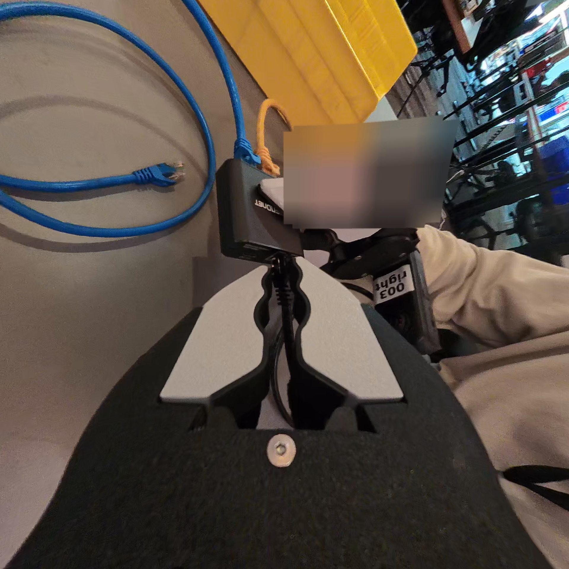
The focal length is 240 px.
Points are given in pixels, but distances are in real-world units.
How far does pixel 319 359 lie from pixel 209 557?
0.05 meters

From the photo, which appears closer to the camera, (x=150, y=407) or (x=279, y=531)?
(x=279, y=531)

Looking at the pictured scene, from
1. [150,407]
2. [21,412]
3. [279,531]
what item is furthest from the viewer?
[21,412]

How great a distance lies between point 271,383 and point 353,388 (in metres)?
0.17

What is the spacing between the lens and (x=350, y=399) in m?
0.06

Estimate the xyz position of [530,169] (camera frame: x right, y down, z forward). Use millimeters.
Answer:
(2416, -1123, 2341)

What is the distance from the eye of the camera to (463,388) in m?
0.37

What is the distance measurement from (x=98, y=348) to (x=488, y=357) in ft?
1.66

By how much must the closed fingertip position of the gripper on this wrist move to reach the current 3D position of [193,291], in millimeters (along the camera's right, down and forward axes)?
(-73, 15, 50)

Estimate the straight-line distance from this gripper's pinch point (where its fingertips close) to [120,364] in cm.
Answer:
12.4

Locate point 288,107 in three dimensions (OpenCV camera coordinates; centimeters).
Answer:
(0.5, -20.4, 27.5)

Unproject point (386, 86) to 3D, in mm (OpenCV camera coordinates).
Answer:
(158, -306, 368)

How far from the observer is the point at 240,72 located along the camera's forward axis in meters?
0.27

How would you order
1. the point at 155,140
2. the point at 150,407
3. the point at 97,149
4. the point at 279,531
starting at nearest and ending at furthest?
the point at 279,531, the point at 150,407, the point at 97,149, the point at 155,140

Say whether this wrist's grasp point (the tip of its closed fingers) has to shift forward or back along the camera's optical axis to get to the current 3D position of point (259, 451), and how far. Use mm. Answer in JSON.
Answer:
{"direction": "back", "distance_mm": 94}

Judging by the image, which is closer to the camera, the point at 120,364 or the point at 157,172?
the point at 120,364

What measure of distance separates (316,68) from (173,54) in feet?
0.44

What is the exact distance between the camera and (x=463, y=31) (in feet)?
3.46

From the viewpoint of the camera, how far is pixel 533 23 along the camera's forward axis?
240.6 centimetres

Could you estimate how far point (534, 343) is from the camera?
1.097 ft

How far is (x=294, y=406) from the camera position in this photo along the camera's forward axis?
218mm

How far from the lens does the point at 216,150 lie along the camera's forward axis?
9.04 inches

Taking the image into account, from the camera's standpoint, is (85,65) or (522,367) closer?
(85,65)

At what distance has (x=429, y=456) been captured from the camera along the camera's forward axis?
0.05 m

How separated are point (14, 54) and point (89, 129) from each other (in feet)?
0.17

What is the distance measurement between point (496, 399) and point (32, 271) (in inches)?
19.88

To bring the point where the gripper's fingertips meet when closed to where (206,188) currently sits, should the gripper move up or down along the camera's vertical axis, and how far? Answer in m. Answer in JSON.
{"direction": "up", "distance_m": 0.073}
